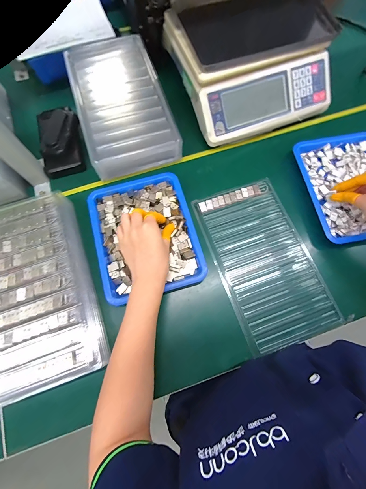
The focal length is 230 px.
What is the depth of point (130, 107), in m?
0.44
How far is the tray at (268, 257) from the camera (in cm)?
40.9
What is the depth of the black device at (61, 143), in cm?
45.9
